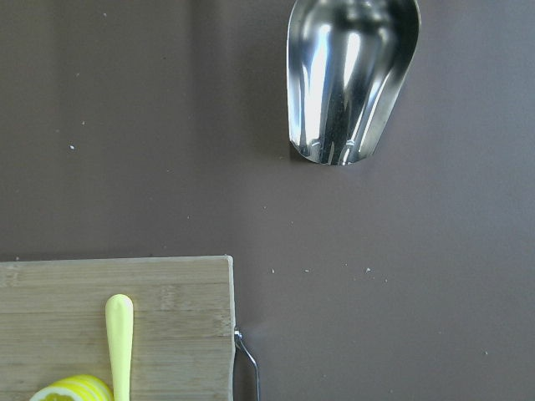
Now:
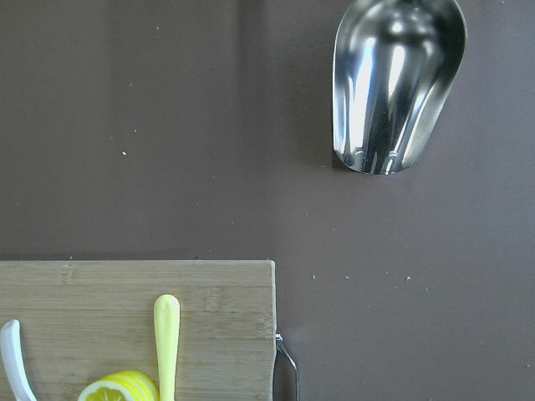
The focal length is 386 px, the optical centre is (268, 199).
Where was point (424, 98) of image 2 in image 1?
[379, 86]
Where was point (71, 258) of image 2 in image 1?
[17, 259]
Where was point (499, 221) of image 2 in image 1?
[456, 211]
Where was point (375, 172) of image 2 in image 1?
[333, 163]
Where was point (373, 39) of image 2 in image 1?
[327, 26]
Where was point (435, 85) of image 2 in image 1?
[391, 73]
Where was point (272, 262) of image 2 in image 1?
[230, 257]
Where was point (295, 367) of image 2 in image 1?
[255, 363]
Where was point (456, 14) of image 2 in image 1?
[410, 0]
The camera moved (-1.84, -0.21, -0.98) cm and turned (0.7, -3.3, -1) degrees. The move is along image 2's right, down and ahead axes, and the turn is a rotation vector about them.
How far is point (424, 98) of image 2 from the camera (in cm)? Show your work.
Match in image 1: (379, 86)
Lens distortion: small
With the camera's turn undone = (379, 86) rotated by (-0.7, 3.3, 1) degrees = (405, 91)
Parallax in x = 405 − 424 = -19 px
Pixels from centre = 405 − 268 = 137 px
Depth = (focal length × move right − pixels from centre × move ahead) / parallax = (386 × (-1.84) − 137 × (-0.98)) / (-19) = (-710.24 − (-134.26)) / (-19) = -575.98 / (-19) = 30.3 cm
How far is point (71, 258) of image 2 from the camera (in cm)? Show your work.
Match in image 1: (17, 259)
Lens distortion: small
With the camera's turn undone = (17, 259) rotated by (-0.7, 3.3, 1) degrees = (46, 258)
Parallax in x = 46 − 71 = -25 px
Pixels from centre = 46 − 268 = -222 px
Depth = (focal length × move right − pixels from centre × move ahead) / parallax = (386 × (-1.84) − (-222) × (-0.98)) / (-25) = (-710.24 − 217.56) / (-25) = -927.8 / (-25) = 37.1 cm
